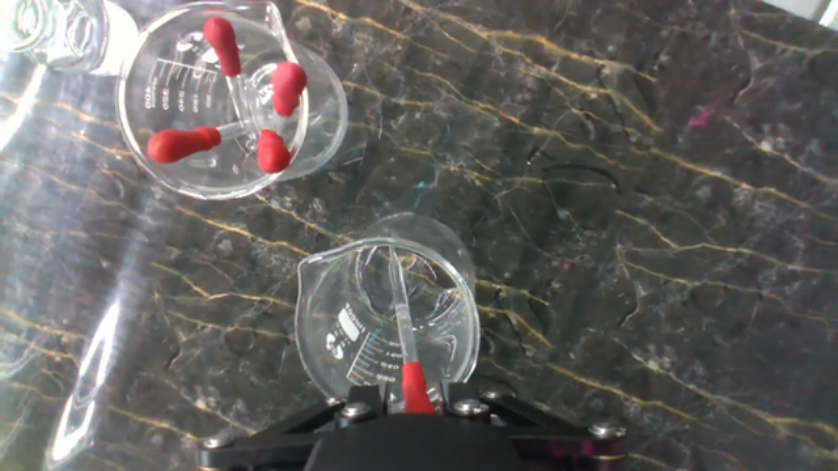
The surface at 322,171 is 0.0 centimeters above the table.
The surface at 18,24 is 6.9 centimeters above the table.
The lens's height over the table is 35.9 centimeters.
